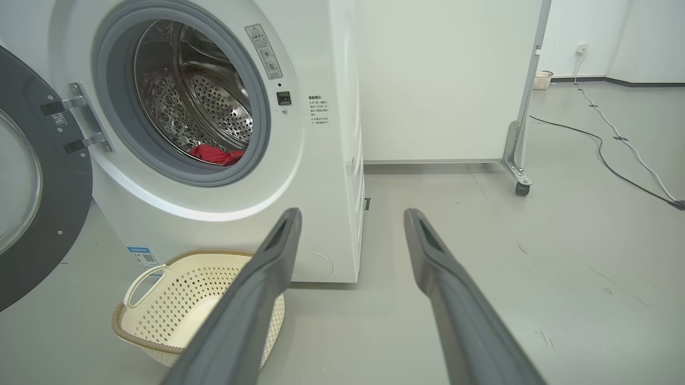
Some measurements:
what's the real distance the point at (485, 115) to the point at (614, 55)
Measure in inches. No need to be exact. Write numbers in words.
ninety-four inches
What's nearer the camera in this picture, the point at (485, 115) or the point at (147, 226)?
the point at (147, 226)
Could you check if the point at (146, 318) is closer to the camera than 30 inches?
yes
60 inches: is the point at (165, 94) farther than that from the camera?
no
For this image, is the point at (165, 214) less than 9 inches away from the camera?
no
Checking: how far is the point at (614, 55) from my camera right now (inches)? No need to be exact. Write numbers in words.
eighty-three inches
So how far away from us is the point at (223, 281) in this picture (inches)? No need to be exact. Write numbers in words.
twenty-five inches
